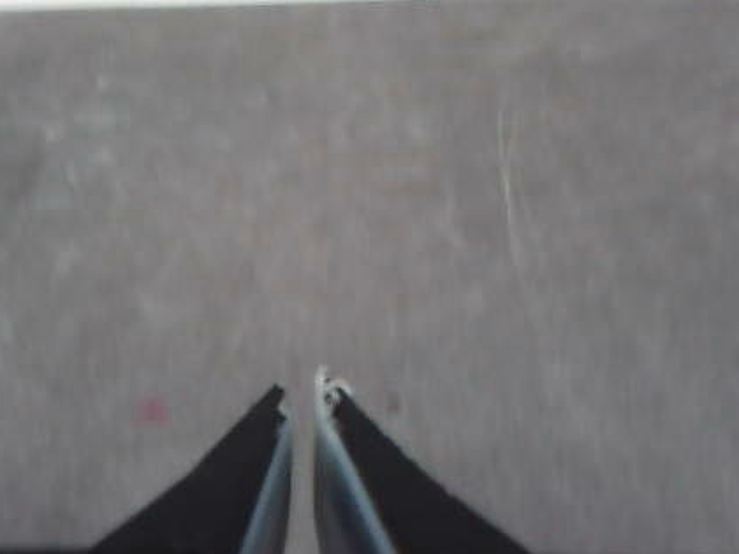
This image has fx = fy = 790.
Operator: Checking: how far is the spot at (178,345) from my camera right now? In cm, please.
Robot: 32.1 cm.
Operator: So how far away from us is the spot at (373,366) in this picture? In cm, please.
Robot: 31.5 cm.
Operator: Which is the more faraway one, the spot at (101,264) or the spot at (127,542)?
Robot: The spot at (101,264).
Operator: What's the as-the-crow-flies distance from the spot at (101,264) to the spot at (305,43)? In cm, please.
Robot: 32.0 cm.
Operator: Where along the depth axis is the spot at (305,43), counting from the camera? In cm, please.
Robot: 61.9 cm.
Operator: please estimate depth for the spot at (541,20)
In cm, please.
Robot: 66.7 cm.
